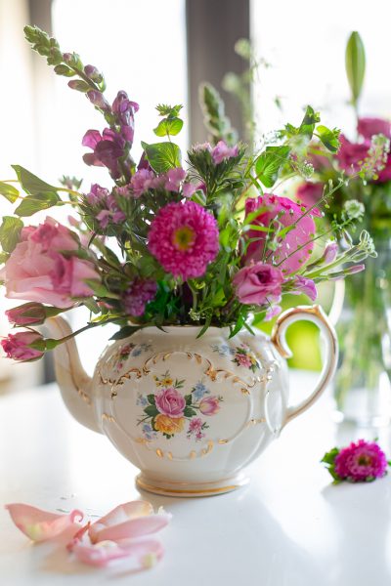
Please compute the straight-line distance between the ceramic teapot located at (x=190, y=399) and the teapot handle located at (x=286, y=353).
Roughly 5.4 in
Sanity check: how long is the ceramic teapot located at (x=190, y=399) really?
Roughly 8.1 in
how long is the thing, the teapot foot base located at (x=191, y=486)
Roughly 3.7 in
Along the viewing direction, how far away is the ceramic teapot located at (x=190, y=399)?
Roughly 34.1 in
